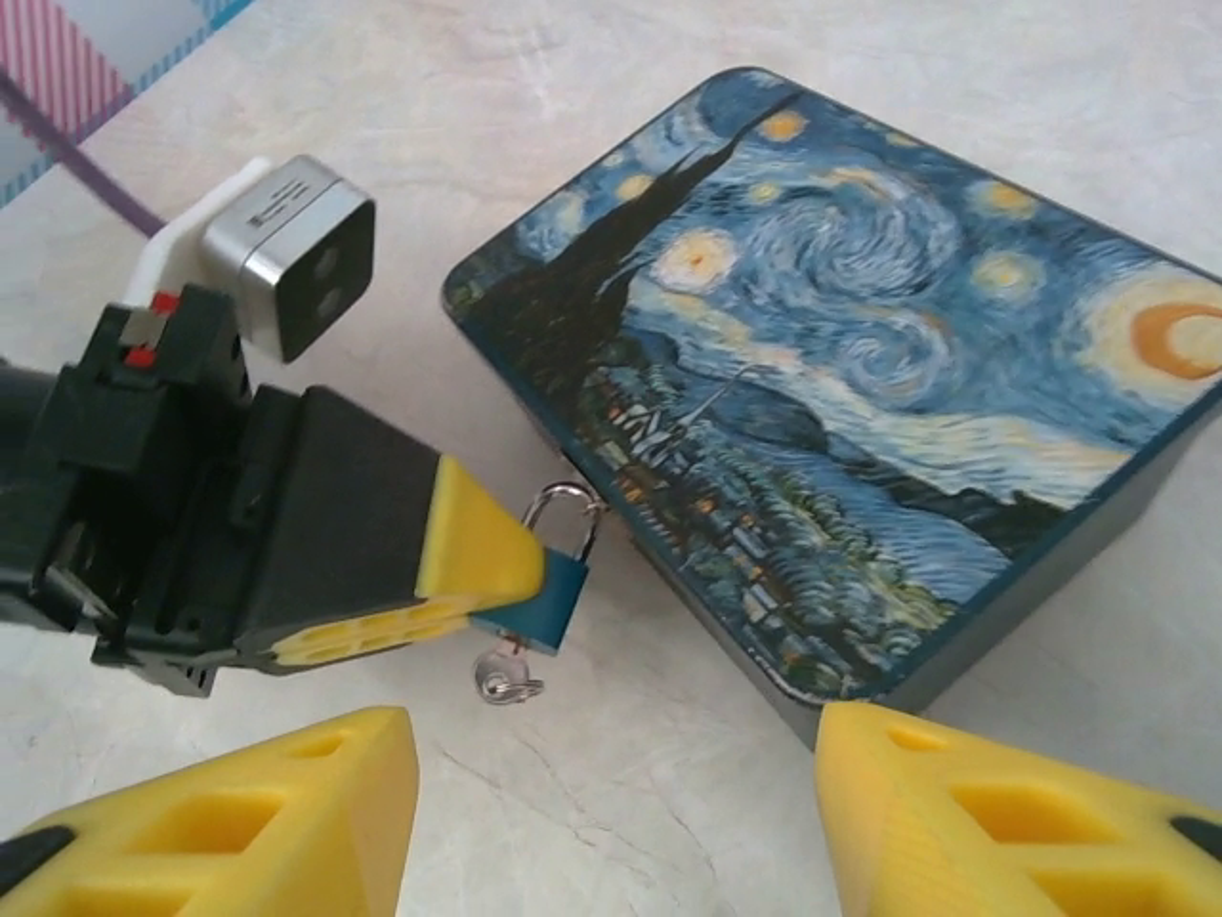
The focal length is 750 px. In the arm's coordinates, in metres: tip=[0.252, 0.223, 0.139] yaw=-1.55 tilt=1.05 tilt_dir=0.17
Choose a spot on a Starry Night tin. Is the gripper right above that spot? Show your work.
Starry Night tin: pixel (896, 383)
Where the gripper would land: (738, 849)
Offset right in the picture ≈ 0.054 m
Offset up in the picture ≈ 0.085 m
Picture right, in the arm's axes = (cos(yaw), sin(yaw)) = (cos(-1.55), sin(-1.55)) = (0.021, -1.000)
Picture up, in the arm's axes = (-sin(yaw), cos(yaw)) = (1.000, 0.021)
Move = offset right × picture right + offset up × picture up = 0.054 × (0.021, -1.000) + 0.085 × (1.000, 0.021) = (0.086, -0.052) m
New position = tip + move = (0.252, 0.223) + (0.086, -0.052) = (0.338, 0.171) m
Distance to move = √(0.086² + (-0.052)²) = 0.100 m
Lined up (within 0.02 m)? 0.100 ≥ 0.02, so no
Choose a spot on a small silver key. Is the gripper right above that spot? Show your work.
Small silver key: pixel (503, 675)
Where the gripper would land: (738, 849)
Offset right in the picture ≈ -0.069 m
Offset up in the picture ≈ 0.051 m
Picture right, in the arm's axes = (cos(yaw), sin(yaw)) = (cos(-1.55), sin(-1.55)) = (0.021, -1.000)
Picture up, in the arm's axes = (-sin(yaw), cos(yaw)) = (1.000, 0.021)
Move = offset right × picture right + offset up × picture up = -0.069 × (0.021, -1.000) + 0.051 × (1.000, 0.021) = (0.050, 0.070) m
New position = tip + move = (0.252, 0.223) + (0.050, 0.070) = (0.302, 0.293) m
Distance to move = √(0.050² + 0.070²) = 0.086 m
Lined up (within 0.02 m)? 0.086 ≥ 0.02, so no
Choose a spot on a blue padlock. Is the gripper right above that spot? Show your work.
Blue padlock: pixel (556, 595)
Where the gripper would land: (738, 849)
Offset right in the picture ≈ -0.035 m
Offset up in the picture ≈ 0.056 m
Picture right, in the arm's axes = (cos(yaw), sin(yaw)) = (cos(-1.55), sin(-1.55)) = (0.021, -1.000)
Picture up, in the arm's axes = (-sin(yaw), cos(yaw)) = (1.000, 0.021)
Move = offset right × picture right + offset up × picture up = -0.035 × (0.021, -1.000) + 0.056 × (1.000, 0.021) = (0.055, 0.036) m
New position = tip + move = (0.252, 0.223) + (0.055, 0.036) = (0.307, 0.259) m
Distance to move = √(0.055² + 0.036²) = 0.066 m
Lined up (within 0.02 m)? 0.066 ≥ 0.02, so no
